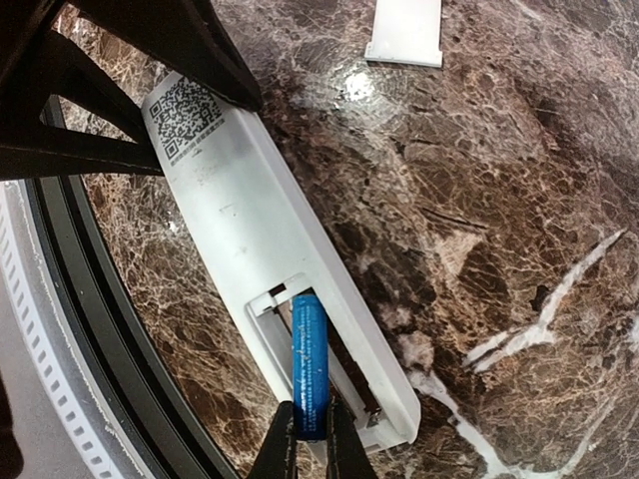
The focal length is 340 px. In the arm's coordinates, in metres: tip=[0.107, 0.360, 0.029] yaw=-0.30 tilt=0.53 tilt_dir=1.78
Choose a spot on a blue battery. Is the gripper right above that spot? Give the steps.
Blue battery: pixel (311, 360)
Where the gripper would land: (311, 413)
Offset right in the picture ≈ 0.000 m
Offset up in the picture ≈ 0.019 m
Picture right, in the arm's axes = (cos(yaw), sin(yaw)) = (cos(-0.30), sin(-0.30)) = (0.955, -0.296)
Picture up, in the arm's axes = (-sin(yaw), cos(yaw)) = (0.296, 0.955)
Move = offset right × picture right + offset up × picture up = 0.000 × (0.955, -0.296) + 0.019 × (0.296, 0.955) = (0.006, 0.018) m
New position = tip + move = (0.107, 0.360) + (0.006, 0.018) = (0.113, 0.378) m
Length of the move = √(0.006² + 0.018²) = 0.019 m
Lined up (within 0.02 m)? 0.019 < 0.02, so yes
